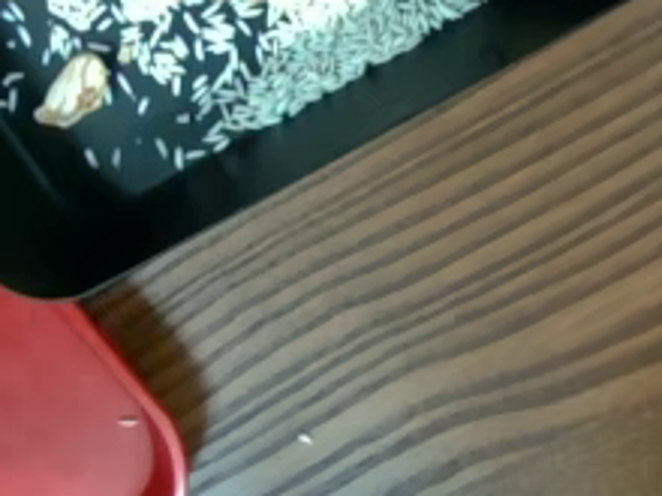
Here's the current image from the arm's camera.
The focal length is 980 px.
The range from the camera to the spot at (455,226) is 30.5 cm.
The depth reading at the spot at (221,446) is 34.9 cm.
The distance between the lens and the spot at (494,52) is 25.7 cm.
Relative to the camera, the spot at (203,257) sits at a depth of 31.9 cm.
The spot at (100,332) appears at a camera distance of 31.7 cm.
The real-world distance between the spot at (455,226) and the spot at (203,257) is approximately 8.2 cm.
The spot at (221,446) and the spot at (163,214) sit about 9.4 cm from each other.
